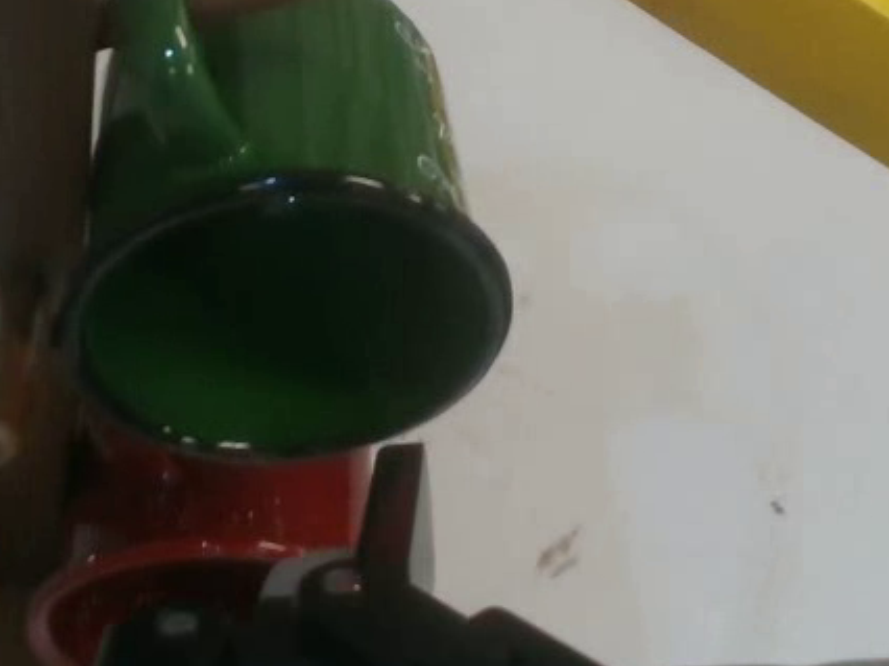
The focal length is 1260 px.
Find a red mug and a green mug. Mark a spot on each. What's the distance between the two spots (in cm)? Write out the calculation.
Red mug: at (170, 527), depth ≈ 32.1 cm
Green mug: at (291, 293), depth ≈ 30.1 cm
Difference across the image ≈ 6.9 cm
Depth difference = 32.1 - 30.1 = 2.0 cm
Straight-line distance = √(difference across the image² + depth difference²) = √(6.9² + 2.0²) = 7.2 cm
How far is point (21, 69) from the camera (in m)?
0.22
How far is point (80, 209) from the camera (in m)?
0.26
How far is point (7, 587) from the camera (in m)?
0.41
